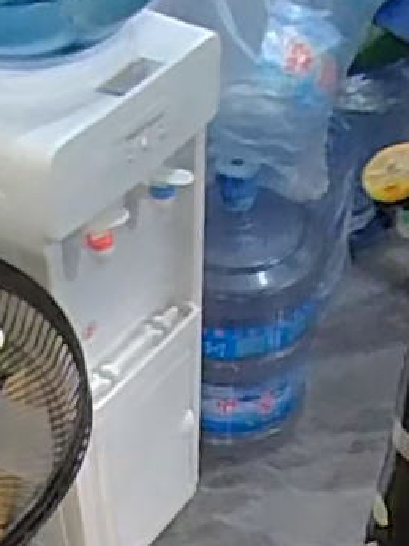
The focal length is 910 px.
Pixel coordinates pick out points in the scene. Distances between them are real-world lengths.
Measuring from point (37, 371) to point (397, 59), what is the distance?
996 mm

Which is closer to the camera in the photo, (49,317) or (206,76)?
(49,317)

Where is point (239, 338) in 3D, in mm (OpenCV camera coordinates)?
(47, 92, 1275)

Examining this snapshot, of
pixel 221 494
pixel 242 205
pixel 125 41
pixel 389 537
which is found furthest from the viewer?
pixel 221 494

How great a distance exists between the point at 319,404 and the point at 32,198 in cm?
87.4

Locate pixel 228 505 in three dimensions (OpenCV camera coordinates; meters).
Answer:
(0.038, 0.360, 1.395)

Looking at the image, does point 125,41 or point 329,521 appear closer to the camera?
point 125,41

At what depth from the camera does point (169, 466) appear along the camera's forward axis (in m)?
1.305

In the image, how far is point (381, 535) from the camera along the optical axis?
742 millimetres

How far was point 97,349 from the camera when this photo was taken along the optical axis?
1.115 metres

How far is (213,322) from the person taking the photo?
1.254 meters

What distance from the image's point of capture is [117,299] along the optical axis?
42.58 inches

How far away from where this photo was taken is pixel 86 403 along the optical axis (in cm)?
70.2

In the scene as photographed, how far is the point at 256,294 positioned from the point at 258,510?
38.2 centimetres

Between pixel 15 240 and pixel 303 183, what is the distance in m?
0.546

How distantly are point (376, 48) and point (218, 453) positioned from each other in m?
0.695

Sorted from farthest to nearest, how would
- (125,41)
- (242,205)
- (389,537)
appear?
(242,205), (125,41), (389,537)

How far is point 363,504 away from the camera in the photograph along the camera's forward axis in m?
1.458

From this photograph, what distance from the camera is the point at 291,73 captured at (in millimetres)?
1183

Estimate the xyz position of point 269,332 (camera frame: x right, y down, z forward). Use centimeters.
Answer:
(8.8, 8.2, 126.6)

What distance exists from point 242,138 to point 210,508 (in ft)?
1.868

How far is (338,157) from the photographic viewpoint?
5.122ft
